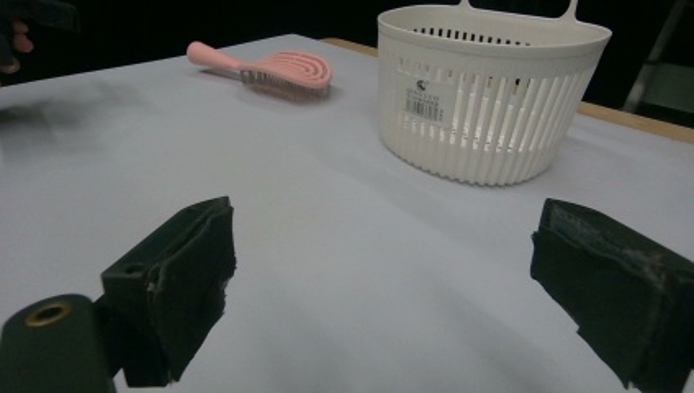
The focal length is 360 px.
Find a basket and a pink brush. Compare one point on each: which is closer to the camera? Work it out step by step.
Basket: pixel (485, 71), depth: about 21.4 cm
Pink brush: pixel (292, 74), depth: about 38.5 cm
Comparison: 21.4 < 38.5
Closer: basket
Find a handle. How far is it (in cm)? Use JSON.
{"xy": [203, 54], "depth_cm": 47.0}
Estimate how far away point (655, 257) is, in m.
0.061
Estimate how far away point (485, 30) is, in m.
0.302
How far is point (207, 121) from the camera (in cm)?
36.3
